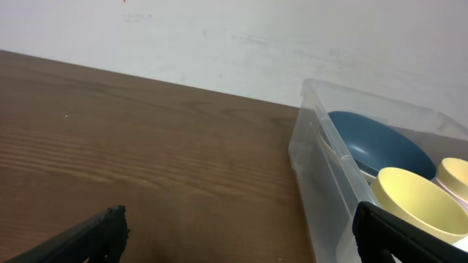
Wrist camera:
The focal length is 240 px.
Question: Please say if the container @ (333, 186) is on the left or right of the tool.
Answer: Right.

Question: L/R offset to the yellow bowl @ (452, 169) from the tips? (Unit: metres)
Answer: I'd say 0.279 metres right.

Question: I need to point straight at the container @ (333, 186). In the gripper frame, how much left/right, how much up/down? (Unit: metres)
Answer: The gripper should go 0.102 metres right and 0.086 metres down.

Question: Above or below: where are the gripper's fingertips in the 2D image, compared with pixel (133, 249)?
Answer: In the 2D image, the gripper's fingertips are above pixel (133, 249).

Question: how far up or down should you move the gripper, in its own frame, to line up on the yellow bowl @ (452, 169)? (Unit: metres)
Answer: The gripper should go 0.104 metres down.

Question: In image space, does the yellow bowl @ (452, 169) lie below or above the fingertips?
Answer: In the picture, the yellow bowl @ (452, 169) is above the fingertips.

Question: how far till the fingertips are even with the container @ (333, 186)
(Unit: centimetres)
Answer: The container @ (333, 186): 12.4 centimetres.

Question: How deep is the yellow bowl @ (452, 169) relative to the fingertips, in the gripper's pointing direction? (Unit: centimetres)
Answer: About 18.1 centimetres.

